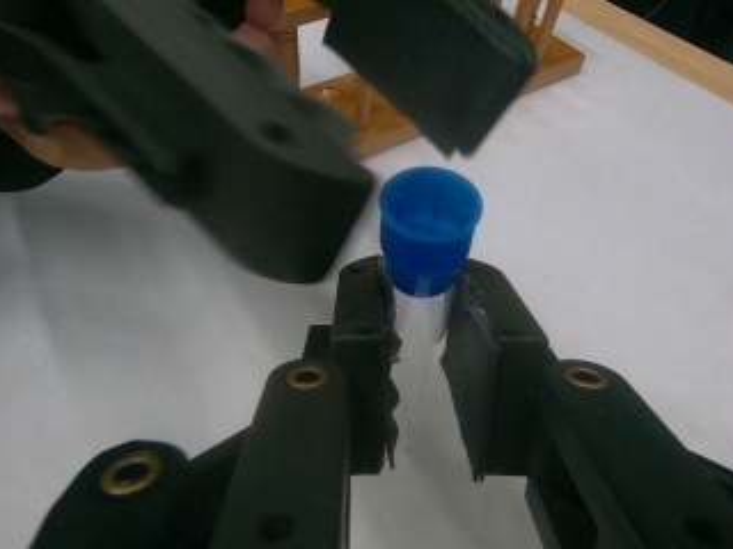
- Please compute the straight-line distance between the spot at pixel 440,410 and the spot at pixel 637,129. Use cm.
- Roughly 25.7 cm in a straight line.
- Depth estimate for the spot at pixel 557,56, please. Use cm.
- Estimated at 36.5 cm.
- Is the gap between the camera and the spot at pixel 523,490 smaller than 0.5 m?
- yes
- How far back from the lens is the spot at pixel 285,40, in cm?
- It's 26.7 cm away.
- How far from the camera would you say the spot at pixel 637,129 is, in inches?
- The camera is 13.4 in from the spot at pixel 637,129.
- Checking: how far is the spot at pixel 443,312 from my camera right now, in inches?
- Somewhere near 3.4 in.
